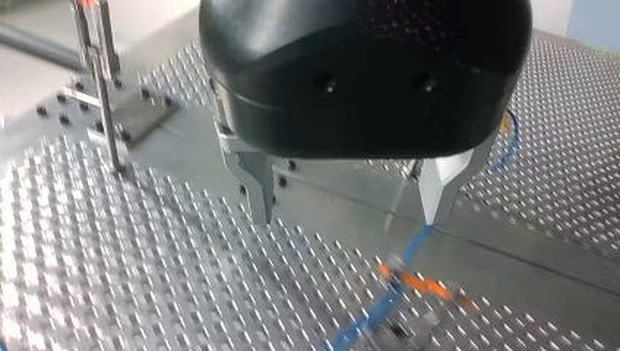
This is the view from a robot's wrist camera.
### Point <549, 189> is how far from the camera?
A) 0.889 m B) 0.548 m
B

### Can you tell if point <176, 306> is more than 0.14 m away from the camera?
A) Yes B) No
A

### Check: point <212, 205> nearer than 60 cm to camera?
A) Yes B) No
A

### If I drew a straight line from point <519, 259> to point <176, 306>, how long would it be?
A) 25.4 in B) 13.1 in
B

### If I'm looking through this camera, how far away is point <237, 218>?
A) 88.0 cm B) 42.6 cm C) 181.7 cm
B

